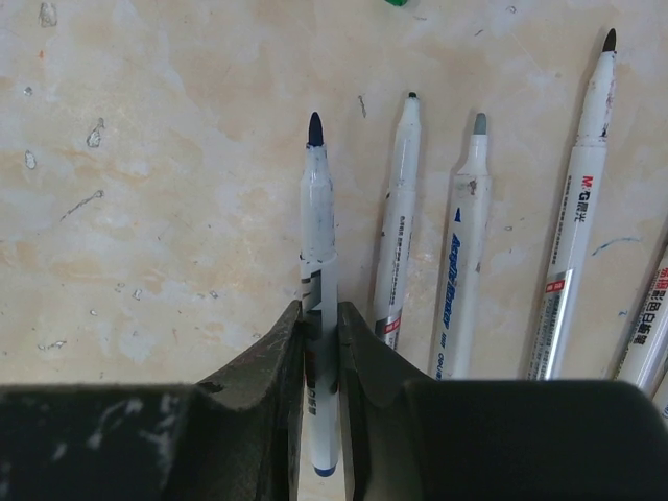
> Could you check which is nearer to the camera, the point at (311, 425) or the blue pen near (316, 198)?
the blue pen near (316, 198)
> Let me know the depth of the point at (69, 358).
156 mm
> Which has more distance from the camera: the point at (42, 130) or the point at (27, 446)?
the point at (42, 130)
